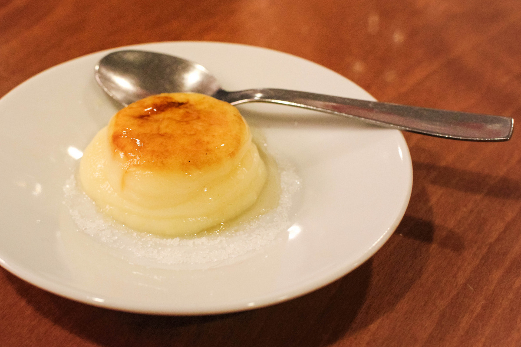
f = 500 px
The 3D distance between the custard dessert near (173, 165) and the spoon handle near (387, 113) comes to 3.1 in.
Between the metal spoon near (195, 78) and the custard dessert near (173, 165), the one closer to the camera is the custard dessert.
The range from the camera to the browned crust near (178, 132) is 7.0 in.
The camera sees the spoon handle near (387, 113) at a depth of 7.2 in.
Looking through the camera, point (482, 134) is about 6.8 in away.
From the viewpoint of this photo, point (11, 191) is 6.4 in away.
The estimated depth of point (6, 297) from the camera is 6.0 in.
